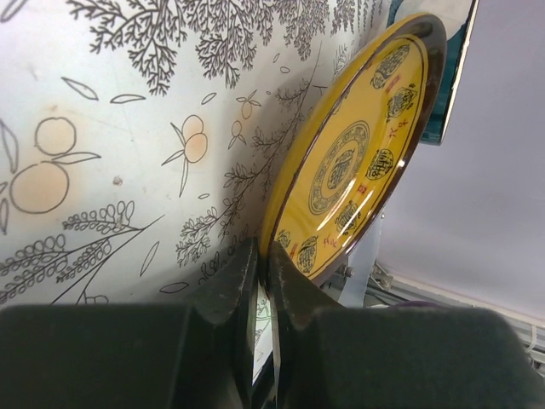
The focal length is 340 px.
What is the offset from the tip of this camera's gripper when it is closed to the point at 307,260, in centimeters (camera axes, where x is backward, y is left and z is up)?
(-4.9, -2.6, -1.3)

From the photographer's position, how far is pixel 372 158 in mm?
206

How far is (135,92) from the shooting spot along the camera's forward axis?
0.267 ft

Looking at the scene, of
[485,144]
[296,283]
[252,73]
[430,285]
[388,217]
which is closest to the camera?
[296,283]

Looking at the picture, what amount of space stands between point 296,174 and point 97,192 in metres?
0.063

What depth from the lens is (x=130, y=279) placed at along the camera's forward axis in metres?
0.094

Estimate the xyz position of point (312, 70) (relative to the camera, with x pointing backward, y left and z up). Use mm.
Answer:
(-168, -23, 69)

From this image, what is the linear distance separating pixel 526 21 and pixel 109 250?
387 millimetres

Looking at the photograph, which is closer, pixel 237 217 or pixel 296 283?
pixel 296 283

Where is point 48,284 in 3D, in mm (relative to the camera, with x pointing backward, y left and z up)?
(-73, 48, -17)

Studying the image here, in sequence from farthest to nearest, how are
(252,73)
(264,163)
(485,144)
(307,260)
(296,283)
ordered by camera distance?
(485,144)
(307,260)
(264,163)
(252,73)
(296,283)

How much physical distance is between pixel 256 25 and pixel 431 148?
0.363 meters

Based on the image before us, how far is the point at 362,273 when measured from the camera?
0.478m

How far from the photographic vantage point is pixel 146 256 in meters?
0.098

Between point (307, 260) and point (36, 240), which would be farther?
point (307, 260)

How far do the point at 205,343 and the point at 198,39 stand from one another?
84 millimetres

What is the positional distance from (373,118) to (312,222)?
66mm

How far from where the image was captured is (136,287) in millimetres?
97

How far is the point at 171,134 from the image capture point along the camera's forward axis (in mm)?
95

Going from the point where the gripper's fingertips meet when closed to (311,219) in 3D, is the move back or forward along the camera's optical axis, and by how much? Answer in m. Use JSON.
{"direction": "forward", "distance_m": 0.037}

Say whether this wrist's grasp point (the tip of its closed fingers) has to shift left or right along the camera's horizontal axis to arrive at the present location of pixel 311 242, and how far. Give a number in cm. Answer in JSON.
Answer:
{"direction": "right", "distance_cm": 2.8}

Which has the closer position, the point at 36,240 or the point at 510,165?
the point at 36,240

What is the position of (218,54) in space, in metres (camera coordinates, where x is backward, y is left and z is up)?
(-0.104, 0.015, 0.048)

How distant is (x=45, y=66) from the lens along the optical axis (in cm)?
6.3

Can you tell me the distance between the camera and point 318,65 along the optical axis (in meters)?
0.173

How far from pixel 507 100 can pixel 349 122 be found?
0.919 ft

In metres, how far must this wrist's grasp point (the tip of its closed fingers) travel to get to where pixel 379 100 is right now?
0.099
